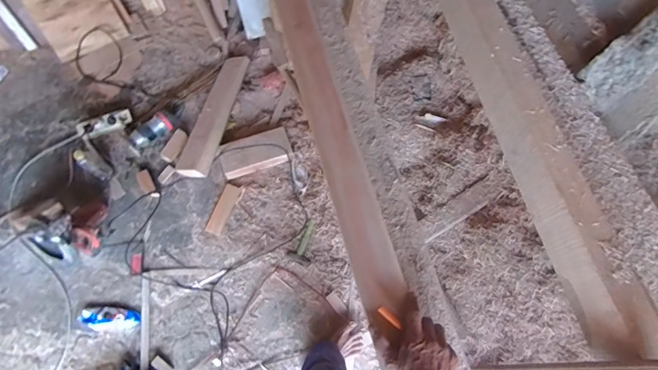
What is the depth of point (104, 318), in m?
1.303
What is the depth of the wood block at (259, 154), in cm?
148.6
